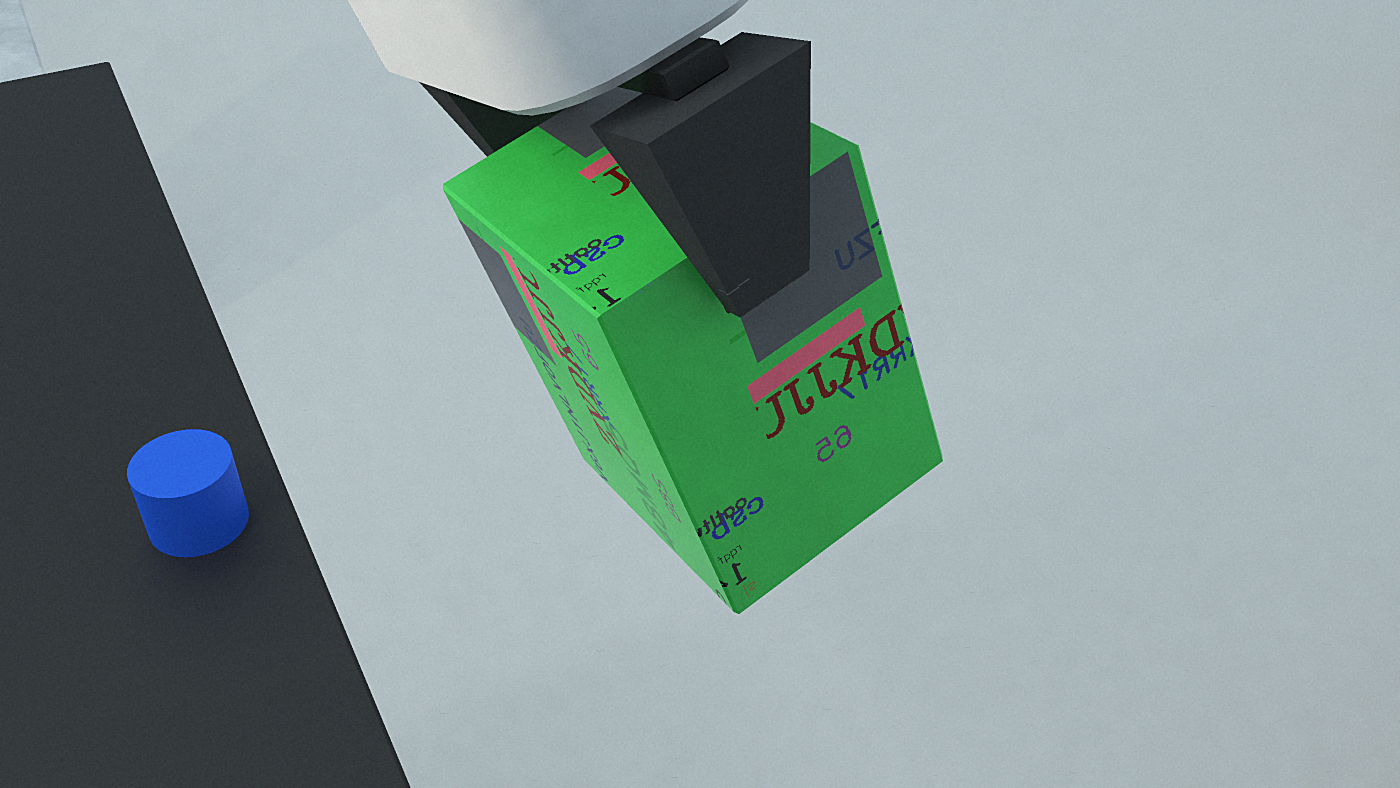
Where along the depth axis is the box at pixel 695,377, counting from the camera?
=> 278mm
From the camera, how far is the cylinder at pixel 188,492?
=> 627mm
Depth-wise, the spot at pixel 293,478 or the spot at pixel 181,555: which comes first?
=> the spot at pixel 181,555
From the camera's point of view, which is nearer: the spot at pixel 943,284 or the spot at pixel 620,491?
=> the spot at pixel 620,491
How far does the camera sit from the spot at pixel 177,545?
=> 645mm
